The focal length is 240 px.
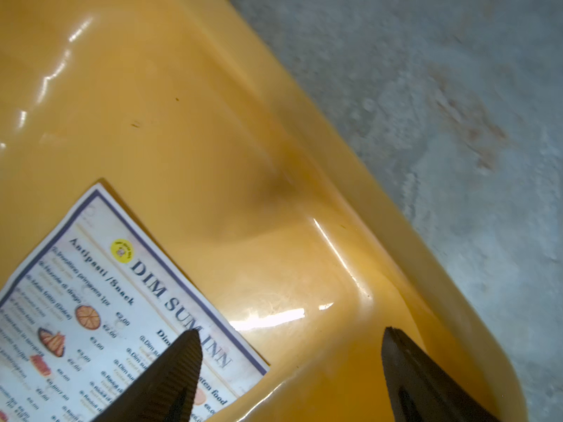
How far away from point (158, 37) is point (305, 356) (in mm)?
178

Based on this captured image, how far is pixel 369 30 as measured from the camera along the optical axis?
0.110 metres

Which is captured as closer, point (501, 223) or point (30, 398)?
point (501, 223)

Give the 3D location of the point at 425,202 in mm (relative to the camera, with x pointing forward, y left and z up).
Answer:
(119, -73, 4)

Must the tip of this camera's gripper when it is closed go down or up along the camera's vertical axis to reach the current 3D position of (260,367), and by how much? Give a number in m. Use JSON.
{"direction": "down", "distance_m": 0.041}

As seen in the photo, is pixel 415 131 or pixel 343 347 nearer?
pixel 415 131

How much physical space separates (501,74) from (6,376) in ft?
1.071

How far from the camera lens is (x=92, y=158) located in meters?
0.127

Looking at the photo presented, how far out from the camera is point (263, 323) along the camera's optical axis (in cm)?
14.3

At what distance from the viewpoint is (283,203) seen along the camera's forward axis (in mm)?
128

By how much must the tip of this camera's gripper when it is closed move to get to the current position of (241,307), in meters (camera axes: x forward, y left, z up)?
(0.046, 0.026, -0.003)

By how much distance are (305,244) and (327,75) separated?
81 mm

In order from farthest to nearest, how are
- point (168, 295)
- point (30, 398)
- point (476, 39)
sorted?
1. point (30, 398)
2. point (168, 295)
3. point (476, 39)

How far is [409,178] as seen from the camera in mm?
118

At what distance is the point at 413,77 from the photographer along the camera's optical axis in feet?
0.366

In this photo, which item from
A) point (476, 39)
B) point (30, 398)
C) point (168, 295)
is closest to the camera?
point (476, 39)

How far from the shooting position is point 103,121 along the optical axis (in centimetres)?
12.3

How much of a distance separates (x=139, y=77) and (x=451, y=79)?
0.496ft

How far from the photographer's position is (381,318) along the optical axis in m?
0.135

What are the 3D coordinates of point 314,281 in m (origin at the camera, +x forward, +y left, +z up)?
(0.137, -0.019, -0.038)

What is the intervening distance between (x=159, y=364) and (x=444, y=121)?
5.95 inches

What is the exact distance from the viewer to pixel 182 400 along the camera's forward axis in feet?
0.286

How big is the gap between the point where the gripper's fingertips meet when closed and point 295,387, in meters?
0.074

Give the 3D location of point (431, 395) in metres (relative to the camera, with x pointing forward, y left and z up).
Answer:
(0.069, -0.044, -0.050)

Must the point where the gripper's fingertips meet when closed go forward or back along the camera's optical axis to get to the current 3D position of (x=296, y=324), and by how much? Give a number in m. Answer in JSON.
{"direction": "forward", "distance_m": 0.047}

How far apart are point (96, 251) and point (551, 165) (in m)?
0.240

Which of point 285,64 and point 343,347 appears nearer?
point 285,64
